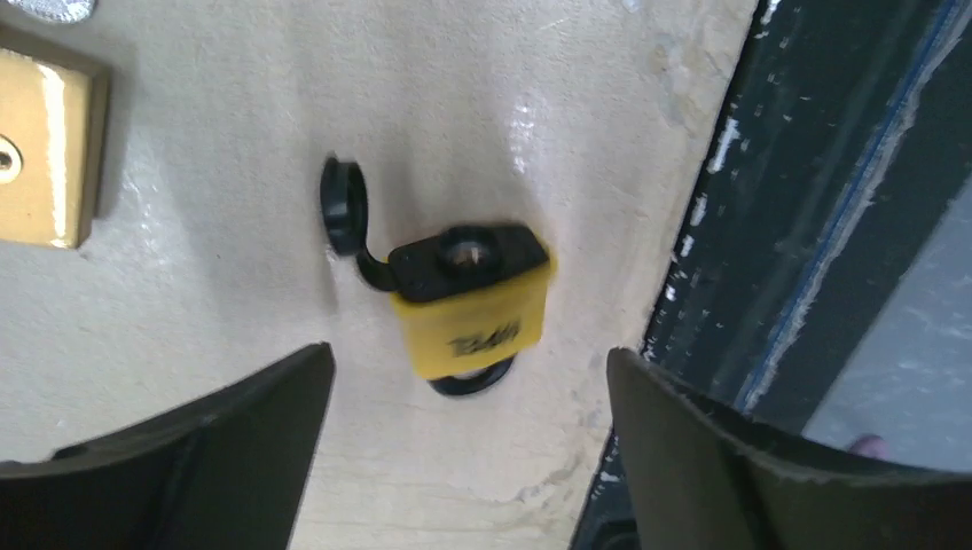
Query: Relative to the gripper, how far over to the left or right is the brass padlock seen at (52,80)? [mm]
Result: That's 84 mm left.
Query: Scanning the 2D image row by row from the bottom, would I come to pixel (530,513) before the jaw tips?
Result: Yes.
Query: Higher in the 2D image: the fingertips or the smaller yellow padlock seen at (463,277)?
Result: In the 2D image, the smaller yellow padlock seen at (463,277) appears higher than the fingertips.
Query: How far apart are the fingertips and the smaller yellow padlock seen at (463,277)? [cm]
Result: About 2.5 cm from the smaller yellow padlock seen at (463,277).
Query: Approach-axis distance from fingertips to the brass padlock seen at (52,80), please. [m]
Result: Around 0.018 m to go.
